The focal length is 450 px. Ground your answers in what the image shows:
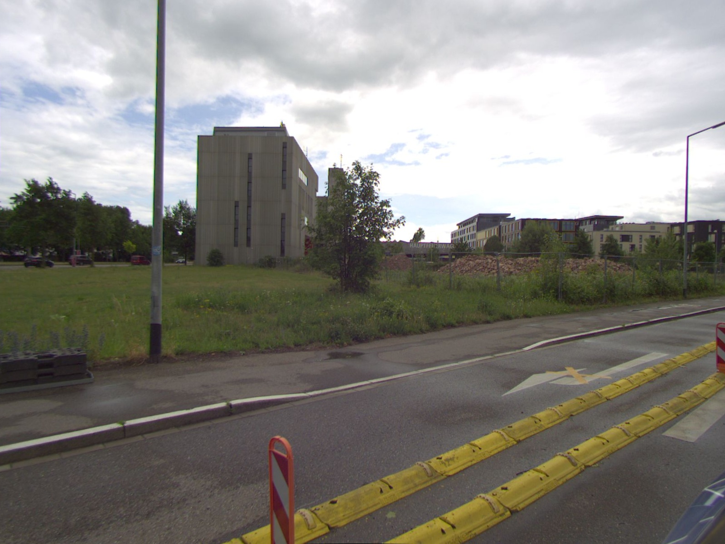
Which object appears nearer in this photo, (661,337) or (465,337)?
(465,337)

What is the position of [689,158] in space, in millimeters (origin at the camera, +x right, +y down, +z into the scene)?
(16998, -5649, 23514)

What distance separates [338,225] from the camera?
16.7 metres

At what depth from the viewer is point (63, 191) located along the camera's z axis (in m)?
54.0

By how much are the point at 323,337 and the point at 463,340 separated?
2861 mm

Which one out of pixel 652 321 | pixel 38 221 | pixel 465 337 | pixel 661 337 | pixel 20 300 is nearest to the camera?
pixel 465 337

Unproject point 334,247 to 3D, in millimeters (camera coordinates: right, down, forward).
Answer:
(-1119, -919, 17718)

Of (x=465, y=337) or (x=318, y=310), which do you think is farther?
(x=318, y=310)

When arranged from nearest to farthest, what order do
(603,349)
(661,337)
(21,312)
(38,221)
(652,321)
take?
(603,349) → (661,337) → (21,312) → (652,321) → (38,221)

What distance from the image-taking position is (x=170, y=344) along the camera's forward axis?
6592 mm

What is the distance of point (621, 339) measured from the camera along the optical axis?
9779 millimetres

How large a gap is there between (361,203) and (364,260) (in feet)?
7.66

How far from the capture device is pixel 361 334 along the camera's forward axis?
886 centimetres

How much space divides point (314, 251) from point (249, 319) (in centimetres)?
750

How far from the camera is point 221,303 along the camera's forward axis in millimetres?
12117

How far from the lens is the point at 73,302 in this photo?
1487 cm

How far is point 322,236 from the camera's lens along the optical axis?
18.1 m

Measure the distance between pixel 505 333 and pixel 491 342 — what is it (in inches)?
39.6

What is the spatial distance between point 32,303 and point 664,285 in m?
26.7

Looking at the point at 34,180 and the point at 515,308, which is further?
the point at 34,180

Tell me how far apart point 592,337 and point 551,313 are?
13.0ft

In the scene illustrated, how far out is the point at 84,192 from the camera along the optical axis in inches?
2454

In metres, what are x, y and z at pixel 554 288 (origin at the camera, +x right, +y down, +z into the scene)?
(6.75, 0.56, 15.86)
